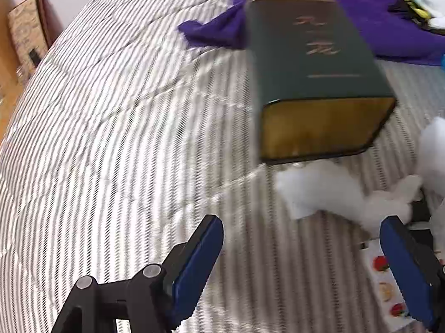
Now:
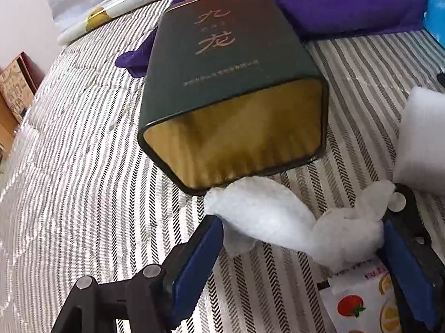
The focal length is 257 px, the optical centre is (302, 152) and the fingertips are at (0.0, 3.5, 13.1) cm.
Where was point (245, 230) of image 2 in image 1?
[312, 200]
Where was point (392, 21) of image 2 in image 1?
[420, 55]
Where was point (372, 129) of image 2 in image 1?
[399, 137]
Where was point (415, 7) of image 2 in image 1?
[441, 49]
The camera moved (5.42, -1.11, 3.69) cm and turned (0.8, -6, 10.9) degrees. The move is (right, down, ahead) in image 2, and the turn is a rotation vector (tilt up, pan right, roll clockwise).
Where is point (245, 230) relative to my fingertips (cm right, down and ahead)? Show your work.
Same point in image 1: (312, 200)
Lens distortion: small
Without the rotation = (312, 200) rotated by (-0.8, 6, -10.9) degrees = (348, 199)
Shift in x = 348 - 245 = 103 px
Pixels from centre = 348 - 302 = 46 px
Depth = (focal length * move right - pixels from centre * move ahead) / shift = (257 * 5.42 - 46 * 3.69) / 103 = (1392.94 - 169.74) / 103 = 1223.2 / 103 = 11.9 cm
Right of the camera ~ -2.7 cm
Down from the camera ~ 3.8 cm
From the fingertips = (right, down, depth) - fingertips = (-2.7, 3.8, 11.9) - (0.0, 3.5, 13.1) = (-2.7, 0.3, -1.2) cm
Between the fingers? maybe
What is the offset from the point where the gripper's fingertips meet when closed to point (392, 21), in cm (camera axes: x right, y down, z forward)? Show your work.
Same point in image 1: (420, 55)
Lens distortion: too large to triangulate
Depth ~ 20.2 cm
Right of the camera ~ 8.2 cm
Down from the camera ~ -11.9 cm
From the fingertips = (right, down, depth) - fingertips = (8.2, -11.9, 20.2) - (0.0, 3.5, 13.1) = (8.2, -15.4, 7.1) cm
Between the fingers? no
